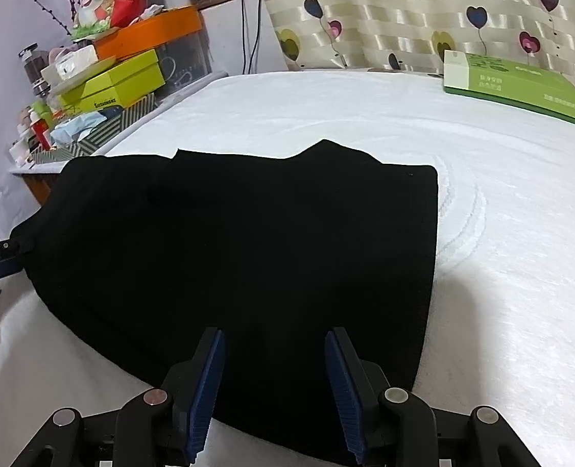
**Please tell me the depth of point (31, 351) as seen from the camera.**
Roughly 171 millimeters.

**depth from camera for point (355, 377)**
83 millimeters or so.

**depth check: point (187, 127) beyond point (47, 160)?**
nope

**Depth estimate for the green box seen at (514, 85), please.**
About 319 millimeters from the camera.

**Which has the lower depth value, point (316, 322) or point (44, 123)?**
Point (316, 322), by the look of it.

